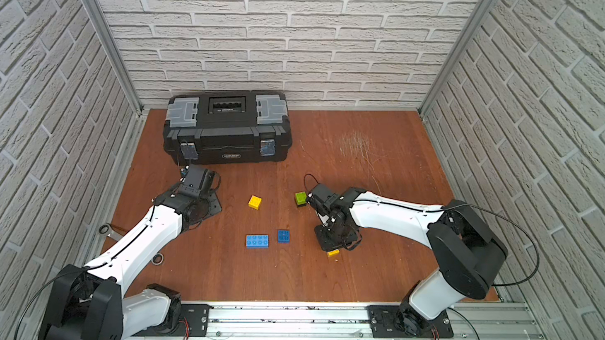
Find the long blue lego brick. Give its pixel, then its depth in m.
(253, 241), 0.872 m
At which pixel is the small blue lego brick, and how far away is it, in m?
(284, 236), 0.882 m
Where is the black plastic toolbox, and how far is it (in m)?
(225, 128), 0.934 m
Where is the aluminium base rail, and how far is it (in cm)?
(250, 323), 77.4 cm
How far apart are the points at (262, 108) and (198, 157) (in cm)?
26.7
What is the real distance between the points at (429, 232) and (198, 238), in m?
0.642
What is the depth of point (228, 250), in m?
0.871
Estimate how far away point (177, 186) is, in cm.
68.1
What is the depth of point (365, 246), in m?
0.880
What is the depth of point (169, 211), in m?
0.580
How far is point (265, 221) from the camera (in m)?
0.927
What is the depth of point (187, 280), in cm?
82.3
